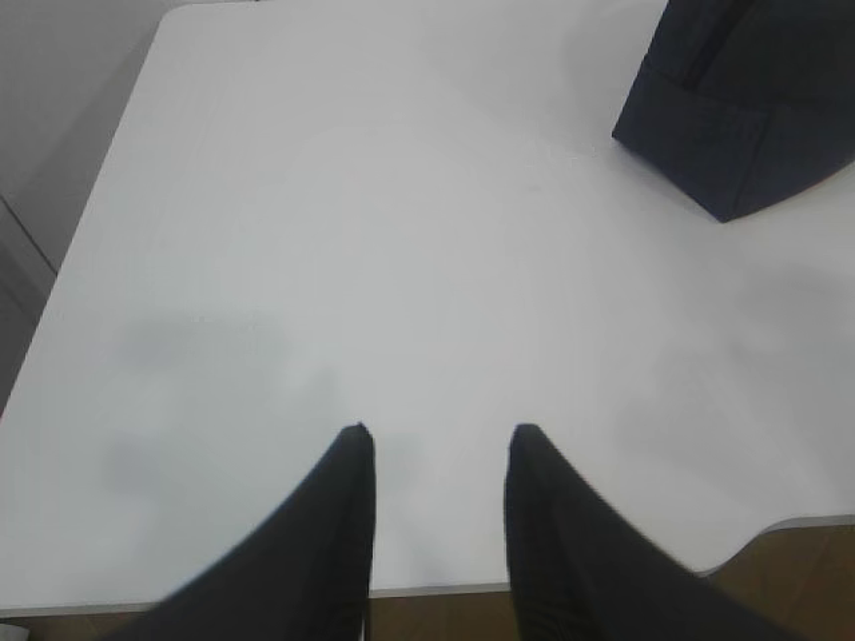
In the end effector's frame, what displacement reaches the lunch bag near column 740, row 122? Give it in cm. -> 20 right, 3 up and 35 forward
